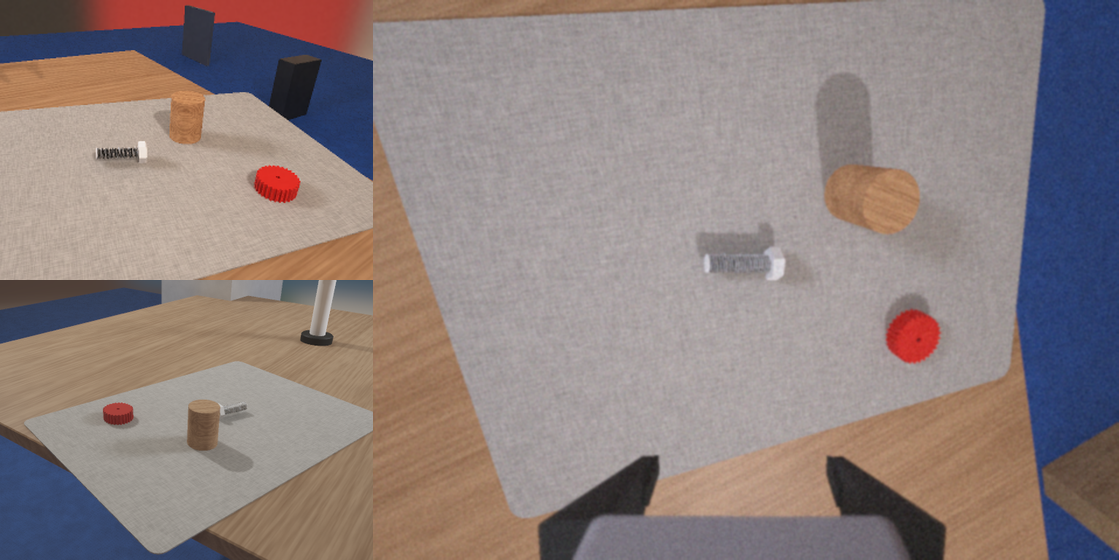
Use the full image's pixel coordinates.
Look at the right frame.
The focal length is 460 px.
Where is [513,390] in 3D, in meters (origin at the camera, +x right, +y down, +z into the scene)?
(-0.187, 0.088, 0.365)

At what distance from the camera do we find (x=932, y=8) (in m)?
0.377

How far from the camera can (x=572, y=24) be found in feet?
1.006

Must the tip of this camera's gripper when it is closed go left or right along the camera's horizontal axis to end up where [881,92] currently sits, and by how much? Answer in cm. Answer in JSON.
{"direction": "right", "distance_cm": 11.6}

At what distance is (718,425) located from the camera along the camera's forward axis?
0.432 m

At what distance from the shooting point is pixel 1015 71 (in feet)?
1.367

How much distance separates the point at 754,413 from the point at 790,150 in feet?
0.809

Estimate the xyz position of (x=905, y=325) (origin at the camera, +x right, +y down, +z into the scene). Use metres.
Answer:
(0.156, 0.044, 0.442)

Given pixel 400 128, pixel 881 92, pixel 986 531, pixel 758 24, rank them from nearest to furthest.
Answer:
pixel 400 128 → pixel 758 24 → pixel 881 92 → pixel 986 531

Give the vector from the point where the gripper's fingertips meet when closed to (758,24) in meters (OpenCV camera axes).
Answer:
(0.010, -0.246, 0.203)

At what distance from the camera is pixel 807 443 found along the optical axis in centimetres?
47.3

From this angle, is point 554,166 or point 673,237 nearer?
point 554,166

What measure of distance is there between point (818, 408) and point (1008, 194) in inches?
11.30

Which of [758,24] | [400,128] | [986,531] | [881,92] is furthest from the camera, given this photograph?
[986,531]

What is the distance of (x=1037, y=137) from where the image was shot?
1.520 m

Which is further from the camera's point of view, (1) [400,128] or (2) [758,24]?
(2) [758,24]

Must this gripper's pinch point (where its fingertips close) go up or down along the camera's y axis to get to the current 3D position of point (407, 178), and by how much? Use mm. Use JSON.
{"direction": "up", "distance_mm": 124}

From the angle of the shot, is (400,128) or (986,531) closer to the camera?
(400,128)

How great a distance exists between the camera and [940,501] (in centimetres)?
56.1

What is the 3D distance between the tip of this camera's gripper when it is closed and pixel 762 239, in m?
0.269

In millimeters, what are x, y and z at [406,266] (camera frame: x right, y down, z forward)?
(-239, -9, 320)

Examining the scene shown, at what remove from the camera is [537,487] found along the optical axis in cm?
39.5

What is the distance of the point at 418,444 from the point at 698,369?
22.6cm

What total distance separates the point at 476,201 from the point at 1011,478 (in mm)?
673

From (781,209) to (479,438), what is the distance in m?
0.311

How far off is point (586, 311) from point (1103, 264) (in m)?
2.090

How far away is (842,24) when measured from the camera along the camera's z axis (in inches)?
14.14
